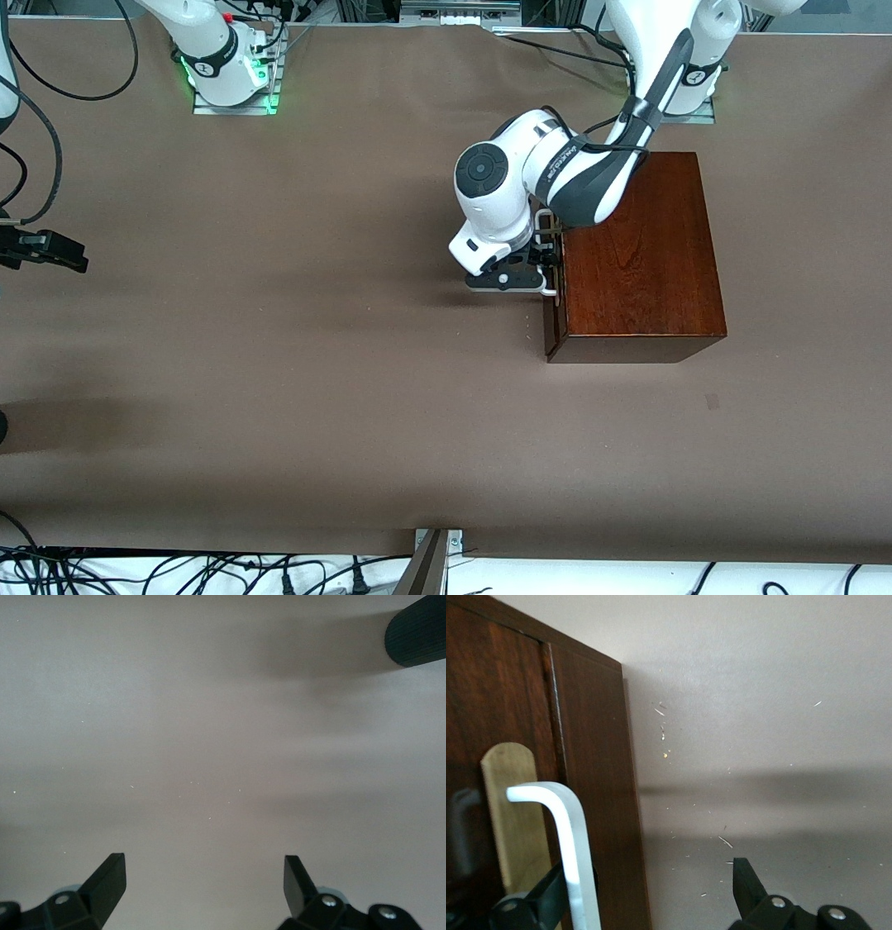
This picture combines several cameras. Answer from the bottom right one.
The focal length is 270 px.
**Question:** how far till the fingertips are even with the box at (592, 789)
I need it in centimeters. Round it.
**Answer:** About 4 cm, forward only.

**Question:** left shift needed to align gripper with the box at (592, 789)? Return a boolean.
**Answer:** True

